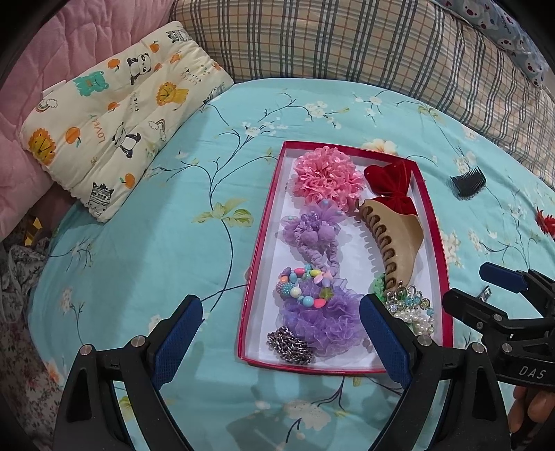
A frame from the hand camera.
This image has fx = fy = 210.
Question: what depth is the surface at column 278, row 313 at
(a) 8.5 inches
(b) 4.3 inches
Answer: a

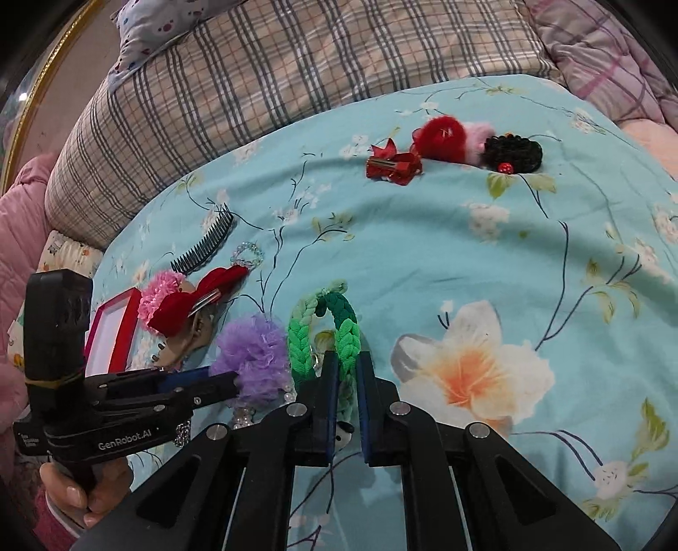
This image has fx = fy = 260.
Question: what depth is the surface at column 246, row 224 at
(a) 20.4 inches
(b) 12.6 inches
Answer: b

